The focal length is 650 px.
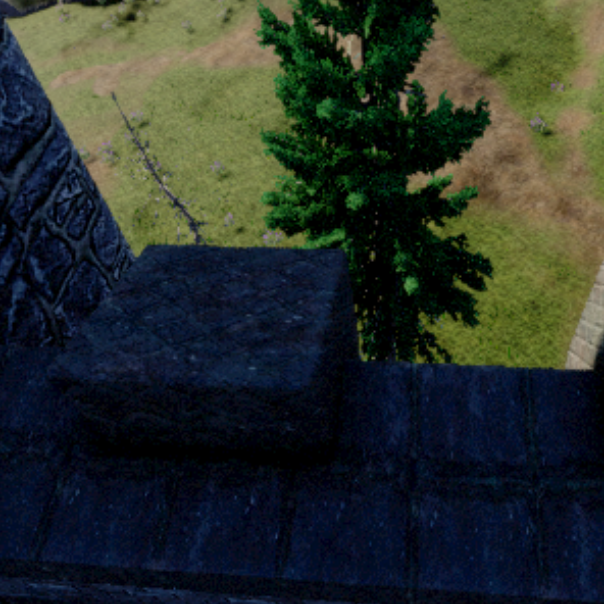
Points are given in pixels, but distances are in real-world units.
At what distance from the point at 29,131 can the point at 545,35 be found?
28155mm

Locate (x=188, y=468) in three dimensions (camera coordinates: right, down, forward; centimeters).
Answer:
(-64, 96, 412)

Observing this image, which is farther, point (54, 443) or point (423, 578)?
point (54, 443)

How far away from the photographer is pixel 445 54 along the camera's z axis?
91.1 ft

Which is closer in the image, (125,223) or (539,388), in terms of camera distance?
(539,388)

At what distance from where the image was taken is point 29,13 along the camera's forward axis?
135ft

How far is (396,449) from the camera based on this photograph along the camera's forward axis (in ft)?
13.1

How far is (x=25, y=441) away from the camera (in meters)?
4.39

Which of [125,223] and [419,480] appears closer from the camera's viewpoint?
[419,480]

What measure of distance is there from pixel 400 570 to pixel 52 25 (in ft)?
140

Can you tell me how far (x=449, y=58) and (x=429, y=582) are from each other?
27.7m

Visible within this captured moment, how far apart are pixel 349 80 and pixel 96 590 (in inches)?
277

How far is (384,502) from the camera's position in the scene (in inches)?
151

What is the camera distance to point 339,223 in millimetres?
10937

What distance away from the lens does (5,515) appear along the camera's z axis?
4147 millimetres

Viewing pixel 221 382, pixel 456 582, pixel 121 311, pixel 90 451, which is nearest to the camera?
pixel 221 382

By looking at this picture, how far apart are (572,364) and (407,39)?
4636mm

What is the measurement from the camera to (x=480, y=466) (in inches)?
152

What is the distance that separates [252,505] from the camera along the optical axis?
3.95m

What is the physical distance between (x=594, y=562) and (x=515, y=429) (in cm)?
80

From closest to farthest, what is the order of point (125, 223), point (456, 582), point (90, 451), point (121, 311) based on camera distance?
point (456, 582), point (121, 311), point (90, 451), point (125, 223)

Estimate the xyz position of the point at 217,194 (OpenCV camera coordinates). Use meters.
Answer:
(-3.08, -4.20, 24.98)

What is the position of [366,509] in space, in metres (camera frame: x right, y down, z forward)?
(0.39, 1.15, 3.83)
